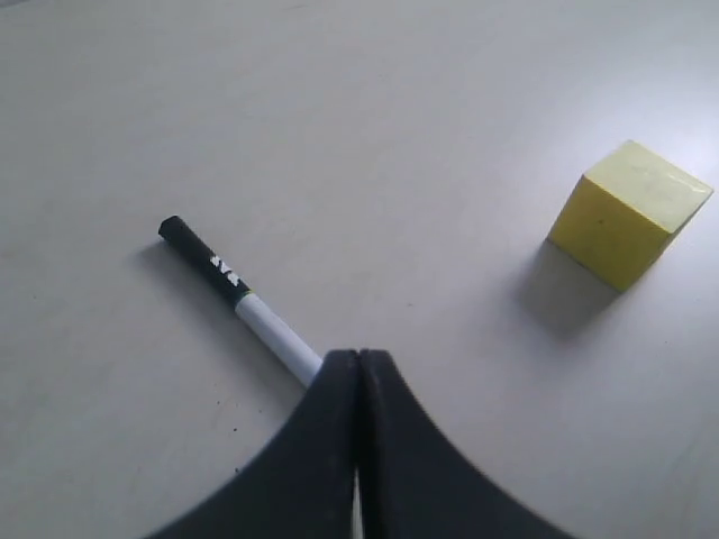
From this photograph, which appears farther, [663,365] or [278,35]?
[278,35]

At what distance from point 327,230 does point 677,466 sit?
23.3 centimetres

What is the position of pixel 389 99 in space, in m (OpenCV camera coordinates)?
(0.027, -0.122, 0.464)

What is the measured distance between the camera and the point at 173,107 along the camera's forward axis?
0.44 m

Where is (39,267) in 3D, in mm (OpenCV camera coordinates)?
(-187, 14, 329)

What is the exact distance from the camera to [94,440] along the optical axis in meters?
0.27

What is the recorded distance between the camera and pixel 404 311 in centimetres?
32.8

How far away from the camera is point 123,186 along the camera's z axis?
378 mm

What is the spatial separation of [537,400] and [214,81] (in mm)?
351

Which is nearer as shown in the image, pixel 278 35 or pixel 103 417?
pixel 103 417

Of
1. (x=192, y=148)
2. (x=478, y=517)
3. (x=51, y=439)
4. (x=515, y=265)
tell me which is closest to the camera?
(x=478, y=517)

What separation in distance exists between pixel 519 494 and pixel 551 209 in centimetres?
20.3

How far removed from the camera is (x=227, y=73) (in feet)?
1.55

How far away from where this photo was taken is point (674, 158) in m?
0.45

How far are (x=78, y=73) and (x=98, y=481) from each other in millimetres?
341

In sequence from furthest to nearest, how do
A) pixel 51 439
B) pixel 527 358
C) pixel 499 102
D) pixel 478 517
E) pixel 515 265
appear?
pixel 499 102 > pixel 515 265 > pixel 527 358 > pixel 51 439 > pixel 478 517

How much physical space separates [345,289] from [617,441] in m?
0.17

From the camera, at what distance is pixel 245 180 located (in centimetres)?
38.9

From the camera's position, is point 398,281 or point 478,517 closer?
point 478,517

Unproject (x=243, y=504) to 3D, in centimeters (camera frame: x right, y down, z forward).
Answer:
(-1.3, 3.0, 6.4)

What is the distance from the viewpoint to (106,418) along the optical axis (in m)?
0.27

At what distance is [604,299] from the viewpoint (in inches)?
13.67
